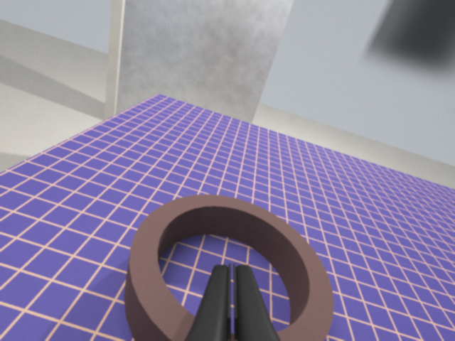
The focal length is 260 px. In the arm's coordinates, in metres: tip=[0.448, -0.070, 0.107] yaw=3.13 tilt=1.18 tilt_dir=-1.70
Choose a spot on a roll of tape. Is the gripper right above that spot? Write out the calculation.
Roll of tape: pixel (239, 225)
Spot straight below the gripper: (212, 316)
Offset right in the picture ≈ 0.011 m
Offset up in the picture ≈ 0.055 m
Picture right, in the arm's axes = (cos(yaw), sin(yaw)) = (cos(3.13), sin(3.13)) = (-1.000, 0.012)
Picture up, in the arm's axes = (-sin(yaw), cos(yaw)) = (-0.012, -1.000)
Move = offset right * picture right + offset up * picture up = 0.011 * (-1.000, 0.012) + 0.055 * (-0.012, -1.000) = (-0.012, -0.055) m
New position = tip + move = (0.448, -0.070) + (-0.012, -0.055) = (0.436, -0.125) m
Length of the move = sqrt((-0.012)^2 + (-0.055)^2) = 0.056 m
Lined up (within 0.02 m)? 0.056 >= 0.02, so no
